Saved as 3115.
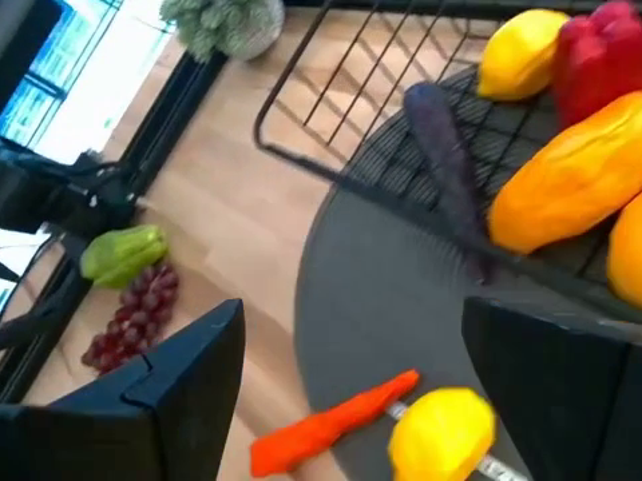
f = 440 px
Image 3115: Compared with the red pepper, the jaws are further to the left in the image.
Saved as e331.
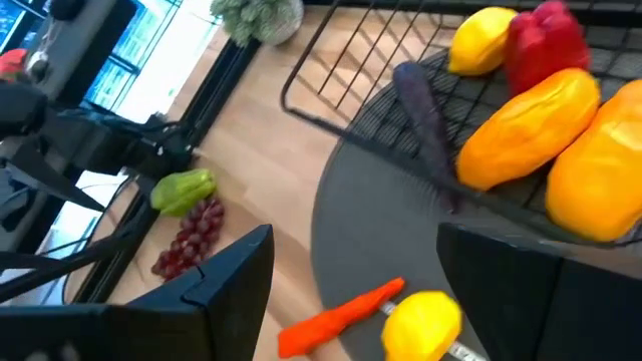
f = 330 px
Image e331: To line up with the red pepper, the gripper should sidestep right.
